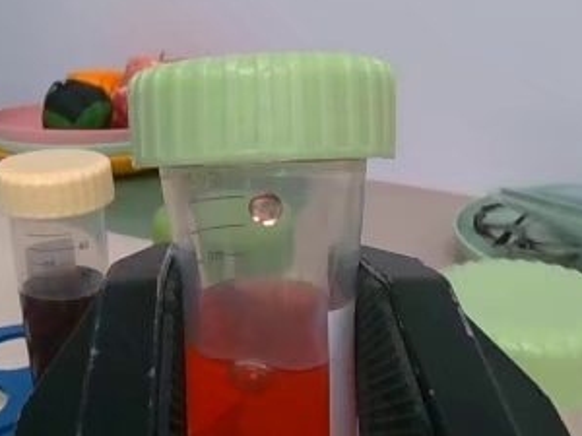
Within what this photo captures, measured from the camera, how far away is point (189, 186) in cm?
9.0

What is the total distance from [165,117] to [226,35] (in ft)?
1.977

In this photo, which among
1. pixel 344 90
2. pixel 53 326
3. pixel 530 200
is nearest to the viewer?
pixel 344 90

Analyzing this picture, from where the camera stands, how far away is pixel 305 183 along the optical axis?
89 millimetres

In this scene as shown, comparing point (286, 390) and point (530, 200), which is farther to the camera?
point (530, 200)

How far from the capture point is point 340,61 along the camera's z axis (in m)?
0.083

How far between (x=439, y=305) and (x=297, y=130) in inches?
0.98

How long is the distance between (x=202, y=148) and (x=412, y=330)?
0.029m

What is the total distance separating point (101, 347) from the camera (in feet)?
0.248

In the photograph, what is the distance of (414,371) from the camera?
75 mm

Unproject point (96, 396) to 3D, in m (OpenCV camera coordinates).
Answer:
(-0.018, 0.016, 0.068)

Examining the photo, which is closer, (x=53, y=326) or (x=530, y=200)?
(x=53, y=326)

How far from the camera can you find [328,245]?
92mm

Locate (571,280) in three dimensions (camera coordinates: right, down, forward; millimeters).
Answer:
(43, 10, 125)

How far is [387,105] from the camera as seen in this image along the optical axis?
0.089 meters

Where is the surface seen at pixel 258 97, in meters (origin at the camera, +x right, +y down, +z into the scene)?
(-0.004, -0.012, 0.081)

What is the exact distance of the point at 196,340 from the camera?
0.095 metres

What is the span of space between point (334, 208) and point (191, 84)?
0.022m

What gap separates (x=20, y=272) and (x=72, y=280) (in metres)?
0.015

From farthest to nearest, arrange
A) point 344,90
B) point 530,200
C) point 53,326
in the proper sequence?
1. point 530,200
2. point 53,326
3. point 344,90

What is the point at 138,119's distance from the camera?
0.289 ft
